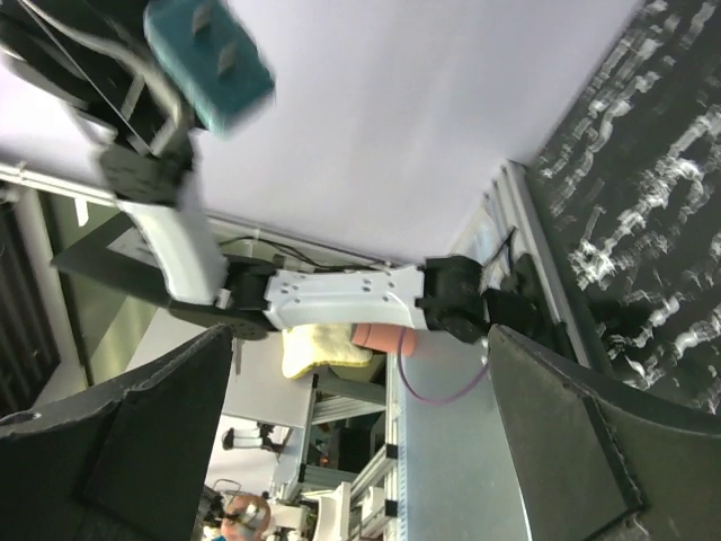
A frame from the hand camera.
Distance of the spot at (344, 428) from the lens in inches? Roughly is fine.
116 inches.
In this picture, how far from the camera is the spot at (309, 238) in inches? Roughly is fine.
35 inches.
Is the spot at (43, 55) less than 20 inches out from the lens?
Yes.
